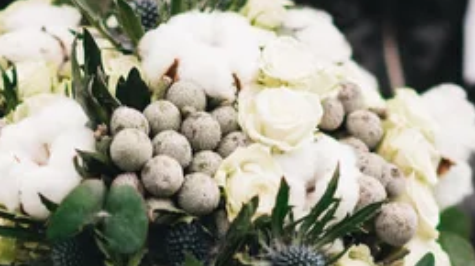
**Question:** What's the 3D distance the bouquet located at x=167, y=244 to the cotton flower located at x=37, y=156?
**Answer:** 7.8 cm

**Question:** Could you tell me how far apart the surface at x=422, y=33 and the surface at x=226, y=112 really are?
**Answer:** 35.8 cm

**Question:** Give me the depth of the bouquet located at x=167, y=244.
**Answer:** 72.4 cm

**Question:** Depth reading at the cotton flower located at x=37, y=156?
**Answer:** 72.4 cm

**Question:** Is it the case that the surface at x=422, y=33 is closer to the camera than the surface at x=169, y=197?
**Answer:** no

**Question:** Is the separation between the surface at x=226, y=112 and the camera under 40 cm?
**Answer:** no

**Question:** What's the depth of the surface at x=55, y=110 in this frame?
**Answer:** 72.4 cm

